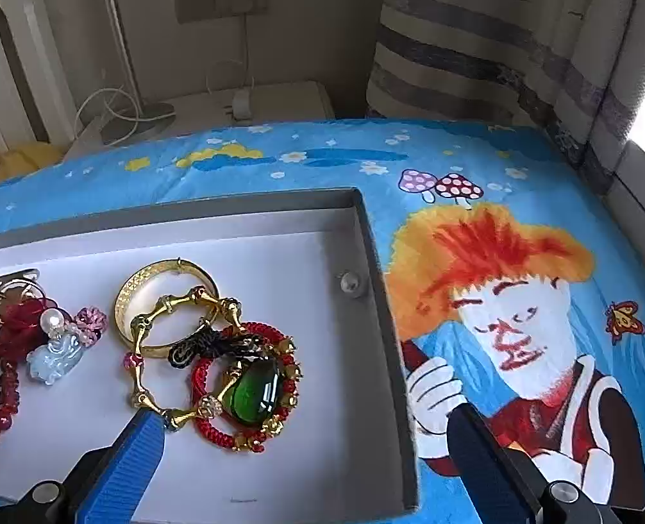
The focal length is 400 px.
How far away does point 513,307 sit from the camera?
0.680 feet

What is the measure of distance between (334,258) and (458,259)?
0.248ft

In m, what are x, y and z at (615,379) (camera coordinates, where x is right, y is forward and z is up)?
(0.169, 0.173, -0.061)

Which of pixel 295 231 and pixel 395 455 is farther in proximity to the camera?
pixel 295 231

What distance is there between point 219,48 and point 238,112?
0.651ft

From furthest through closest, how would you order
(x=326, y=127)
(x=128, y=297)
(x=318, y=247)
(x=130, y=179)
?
(x=326, y=127) > (x=130, y=179) > (x=318, y=247) > (x=128, y=297)

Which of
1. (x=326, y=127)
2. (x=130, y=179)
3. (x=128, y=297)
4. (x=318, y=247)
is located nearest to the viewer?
(x=128, y=297)

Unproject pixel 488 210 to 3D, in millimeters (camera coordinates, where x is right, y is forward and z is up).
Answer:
(117, 263, 38)

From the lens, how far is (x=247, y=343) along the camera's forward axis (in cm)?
17.5

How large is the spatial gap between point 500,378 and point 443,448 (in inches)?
1.91

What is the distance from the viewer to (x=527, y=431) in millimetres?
158

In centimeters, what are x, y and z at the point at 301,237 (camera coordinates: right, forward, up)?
(-1.3, 23.7, 1.5)

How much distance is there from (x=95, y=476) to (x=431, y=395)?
0.483ft

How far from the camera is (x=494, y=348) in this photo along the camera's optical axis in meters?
0.188

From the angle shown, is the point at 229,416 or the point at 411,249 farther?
the point at 411,249

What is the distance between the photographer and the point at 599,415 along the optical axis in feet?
0.524

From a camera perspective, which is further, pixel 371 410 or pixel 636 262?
pixel 636 262

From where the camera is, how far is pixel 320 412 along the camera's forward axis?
0.165 m

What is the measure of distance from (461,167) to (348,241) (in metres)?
0.137

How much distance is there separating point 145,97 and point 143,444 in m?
0.830

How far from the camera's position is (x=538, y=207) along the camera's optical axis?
269 millimetres

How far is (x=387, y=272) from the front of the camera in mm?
222

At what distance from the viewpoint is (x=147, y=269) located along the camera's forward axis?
20.9cm
